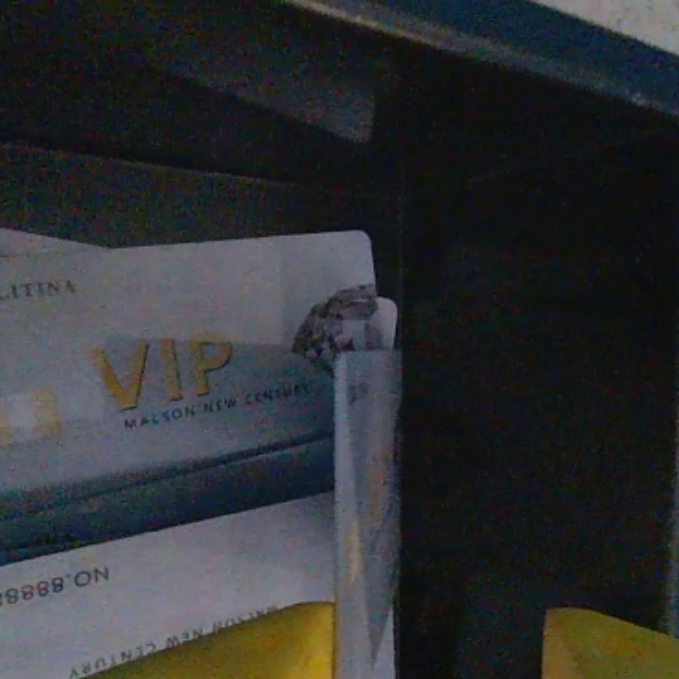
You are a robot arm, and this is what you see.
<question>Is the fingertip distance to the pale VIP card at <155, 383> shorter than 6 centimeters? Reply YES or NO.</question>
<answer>NO</answer>
